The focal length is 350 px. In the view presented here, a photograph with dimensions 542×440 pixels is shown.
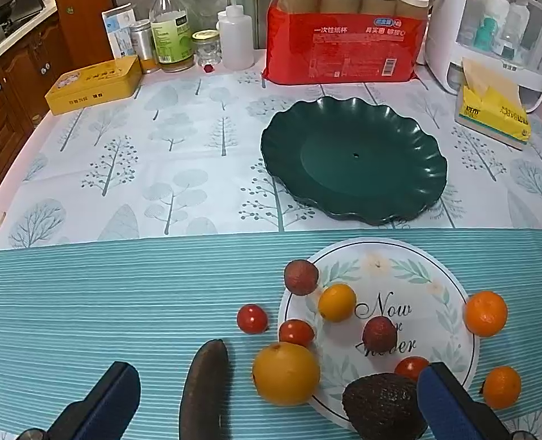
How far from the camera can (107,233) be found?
37.8 centimetres

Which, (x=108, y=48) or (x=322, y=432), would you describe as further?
(x=108, y=48)

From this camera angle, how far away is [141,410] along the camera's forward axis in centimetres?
25.3

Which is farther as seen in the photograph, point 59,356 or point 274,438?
point 59,356

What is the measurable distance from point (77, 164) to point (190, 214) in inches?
9.00

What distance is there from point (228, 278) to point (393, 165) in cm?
25.9

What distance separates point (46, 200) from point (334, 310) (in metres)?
0.41

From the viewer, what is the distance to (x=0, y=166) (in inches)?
46.95

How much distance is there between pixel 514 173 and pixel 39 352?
67.8 centimetres

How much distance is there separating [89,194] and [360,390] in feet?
1.32

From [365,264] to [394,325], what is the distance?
2.82 inches

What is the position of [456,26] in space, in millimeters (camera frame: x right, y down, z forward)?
(318, -354, 479)

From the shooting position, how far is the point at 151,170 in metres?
0.45

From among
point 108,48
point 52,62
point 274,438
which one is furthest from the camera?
point 52,62

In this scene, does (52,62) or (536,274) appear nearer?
(536,274)

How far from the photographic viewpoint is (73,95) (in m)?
0.56

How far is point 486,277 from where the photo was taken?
13.11 inches

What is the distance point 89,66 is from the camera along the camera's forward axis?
604 millimetres

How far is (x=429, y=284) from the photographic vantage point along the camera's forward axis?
329mm

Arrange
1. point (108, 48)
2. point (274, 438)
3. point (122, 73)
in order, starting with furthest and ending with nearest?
1. point (108, 48)
2. point (122, 73)
3. point (274, 438)

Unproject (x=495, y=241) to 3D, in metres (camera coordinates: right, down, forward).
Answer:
(0.276, 0.017, 0.364)

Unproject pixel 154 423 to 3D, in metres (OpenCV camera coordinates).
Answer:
(-0.101, 0.169, 0.246)

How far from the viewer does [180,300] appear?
32.3cm
